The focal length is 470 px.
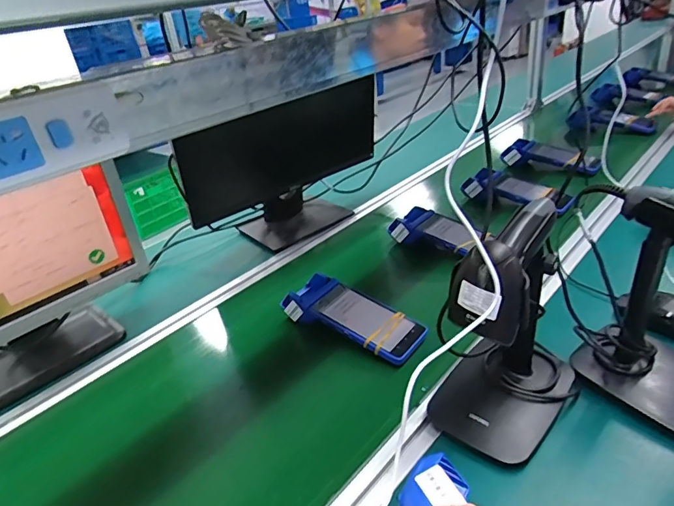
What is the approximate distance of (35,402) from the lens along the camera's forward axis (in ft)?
2.185

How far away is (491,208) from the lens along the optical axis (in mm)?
1052

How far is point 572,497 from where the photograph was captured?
47.7 centimetres

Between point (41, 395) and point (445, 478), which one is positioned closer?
point (445, 478)

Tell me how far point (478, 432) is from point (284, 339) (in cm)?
33.8

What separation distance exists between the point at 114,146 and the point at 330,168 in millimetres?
920

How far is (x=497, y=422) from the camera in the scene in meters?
0.517

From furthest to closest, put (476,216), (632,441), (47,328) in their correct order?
(476,216), (47,328), (632,441)

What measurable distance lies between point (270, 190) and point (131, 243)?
24.87 inches

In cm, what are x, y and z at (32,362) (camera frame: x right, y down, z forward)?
(-46.9, 16.9, 71.7)

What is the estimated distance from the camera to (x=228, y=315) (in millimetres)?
817

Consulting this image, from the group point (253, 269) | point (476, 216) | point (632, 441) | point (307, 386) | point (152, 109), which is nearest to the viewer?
point (152, 109)

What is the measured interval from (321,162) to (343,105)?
227 mm

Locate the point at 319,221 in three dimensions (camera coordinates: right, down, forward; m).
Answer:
(-0.043, -0.075, 1.105)

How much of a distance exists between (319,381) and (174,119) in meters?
0.378

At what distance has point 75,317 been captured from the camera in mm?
785

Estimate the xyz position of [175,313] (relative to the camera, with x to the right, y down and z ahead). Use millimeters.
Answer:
(-286, 107, 820)

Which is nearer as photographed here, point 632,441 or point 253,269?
point 632,441

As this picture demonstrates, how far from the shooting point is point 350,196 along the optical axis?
3.753 ft

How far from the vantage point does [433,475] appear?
0.392 metres

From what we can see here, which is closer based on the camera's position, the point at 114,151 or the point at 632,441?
the point at 114,151

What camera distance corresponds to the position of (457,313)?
0.439 m

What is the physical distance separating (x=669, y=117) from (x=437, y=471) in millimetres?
1342
